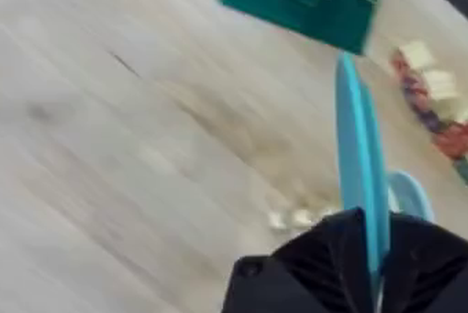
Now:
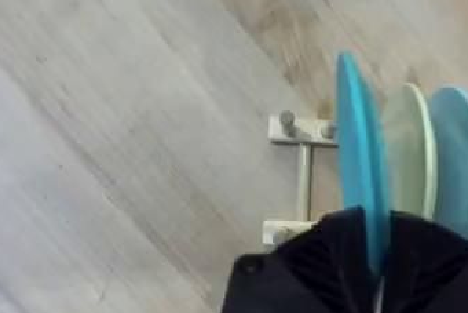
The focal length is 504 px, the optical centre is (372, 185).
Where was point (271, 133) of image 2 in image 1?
[269, 223]
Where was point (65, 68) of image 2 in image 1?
[115, 205]
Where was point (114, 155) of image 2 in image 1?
[161, 261]
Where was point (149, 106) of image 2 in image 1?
[181, 222]
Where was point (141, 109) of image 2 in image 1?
[175, 225]
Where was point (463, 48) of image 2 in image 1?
[388, 148]
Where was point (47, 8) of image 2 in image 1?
[96, 165]
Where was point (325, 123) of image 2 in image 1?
[307, 211]
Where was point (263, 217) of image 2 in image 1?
hidden
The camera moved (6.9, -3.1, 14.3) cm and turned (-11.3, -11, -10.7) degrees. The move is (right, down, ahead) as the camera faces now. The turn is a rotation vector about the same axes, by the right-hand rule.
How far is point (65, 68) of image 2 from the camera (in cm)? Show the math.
Same point in image 1: (115, 205)
Lens distortion: small
With the camera's turn undone = (115, 205) rotated by (11.3, 11, 10.7) degrees = (233, 70)
Parallax in x = 233 - 65 = 168 px
Pixels from centre = 233 - 372 = -139 px
Depth = (focal length · move right - pixels from centre · move ahead) / parallax = (504 · 6.9 - (-139) · 14.3) / 168 = (3477.6 - (-1987.7)) / 168 = 5465.3 / 168 = 32.5 cm
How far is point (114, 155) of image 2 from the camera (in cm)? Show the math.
Same point in image 1: (161, 261)
Lens distortion: small
With the camera's turn undone = (161, 261) rotated by (11.3, 11, 10.7) degrees = (267, 131)
Parallax in x = 267 - 114 = 153 px
Pixels from centre = 267 - 372 = -105 px
Depth = (focal length · move right - pixels from centre · move ahead) / parallax = (504 · 6.9 - (-105) · 14.3) / 153 = (3477.6 - (-1501.5)) / 153 = 4979.1 / 153 = 32.5 cm
